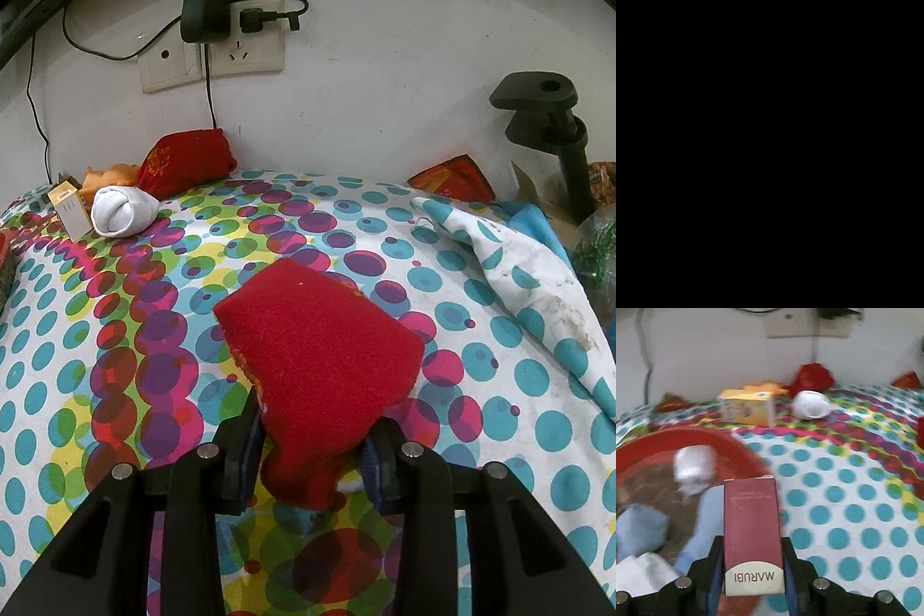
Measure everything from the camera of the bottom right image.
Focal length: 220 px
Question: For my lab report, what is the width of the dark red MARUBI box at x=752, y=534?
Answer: ~1.1 inches

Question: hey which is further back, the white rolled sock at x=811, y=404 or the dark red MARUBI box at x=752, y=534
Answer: the white rolled sock

